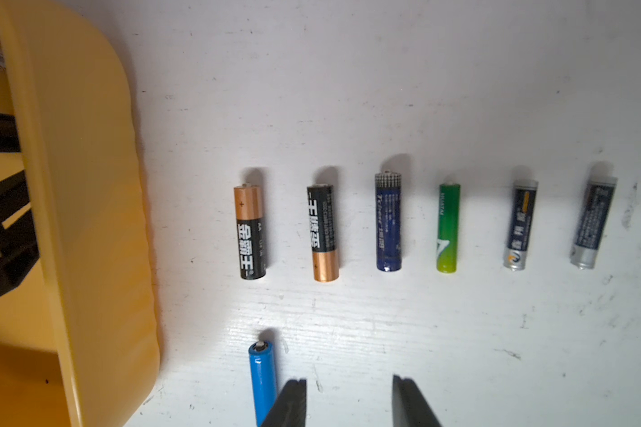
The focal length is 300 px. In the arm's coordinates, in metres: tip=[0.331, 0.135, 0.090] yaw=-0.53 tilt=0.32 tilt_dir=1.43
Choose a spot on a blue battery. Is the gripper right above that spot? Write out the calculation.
Blue battery: at (388, 180)
Where the gripper would land: (363, 293)
Gap right in the picture ≈ 0.013 m
Gap up in the picture ≈ 0.060 m
Picture right, in the arm's axes = (cos(yaw), sin(yaw)) = (cos(-0.53), sin(-0.53)) = (0.863, -0.506)
Picture up, in the arm's axes = (-sin(yaw), cos(yaw)) = (0.506, 0.863)
Move = gap right · picture right + gap up · picture up = 0.013 · (0.863, -0.506) + 0.060 · (0.506, 0.863) = (0.042, 0.045) m
Goal = tip + move = (0.331, 0.135) + (0.042, 0.045) = (0.373, 0.180) m
Length of the move = √(0.042² + 0.045²) = 0.062 m
Lined up (within 0.02 m)? 0.062 ≥ 0.02, so no
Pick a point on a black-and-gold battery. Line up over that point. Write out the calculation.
Black-and-gold battery: at (319, 193)
Where the gripper would land: (363, 293)
Gap right in the picture ≈ -0.022 m
Gap up in the picture ≈ 0.053 m
Picture right, in the arm's axes = (cos(yaw), sin(yaw)) = (cos(-0.53), sin(-0.53)) = (0.863, -0.506)
Picture up, in the arm's axes = (-sin(yaw), cos(yaw)) = (0.506, 0.863)
Move = gap right · picture right + gap up · picture up = -0.022 · (0.863, -0.506) + 0.053 · (0.506, 0.863) = (0.008, 0.057) m
Goal = tip + move = (0.331, 0.135) + (0.008, 0.057) = (0.339, 0.192) m
Length of the move = √(0.008² + 0.057²) = 0.058 m
Lined up before the move (within 0.02 m)? 0.058 ≥ 0.02, so no
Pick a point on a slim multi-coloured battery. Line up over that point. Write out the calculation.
Slim multi-coloured battery: at (602, 185)
Where the gripper would land: (363, 293)
Gap right in the picture ≈ 0.111 m
Gap up in the picture ≈ 0.058 m
Picture right, in the arm's axes = (cos(yaw), sin(yaw)) = (cos(-0.53), sin(-0.53)) = (0.863, -0.506)
Picture up, in the arm's axes = (-sin(yaw), cos(yaw)) = (0.506, 0.863)
Move = gap right · picture right + gap up · picture up = 0.111 · (0.863, -0.506) + 0.058 · (0.506, 0.863) = (0.125, -0.006) m
Goal = tip + move = (0.331, 0.135) + (0.125, -0.006) = (0.456, 0.129) m
Length of the move = √(0.125² + (-0.006)²) = 0.125 m
Lined up before the move (within 0.02 m)? 0.125 ≥ 0.02, so no
